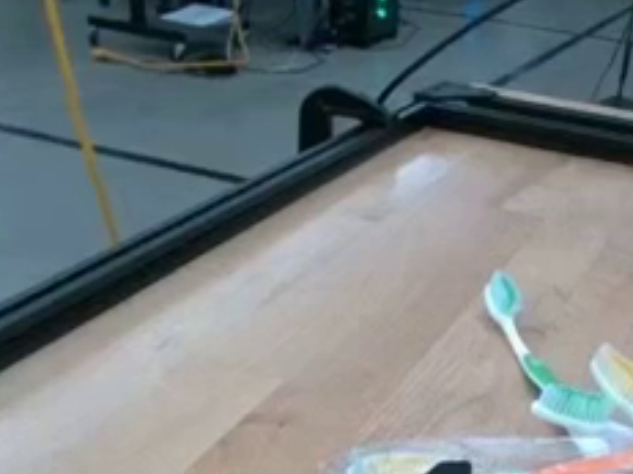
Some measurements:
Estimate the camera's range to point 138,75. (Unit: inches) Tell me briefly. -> Somewhere near 176.4 inches.
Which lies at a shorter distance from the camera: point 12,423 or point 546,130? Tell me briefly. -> Looks like point 12,423.
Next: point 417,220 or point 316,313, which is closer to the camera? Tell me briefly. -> Should be point 316,313.
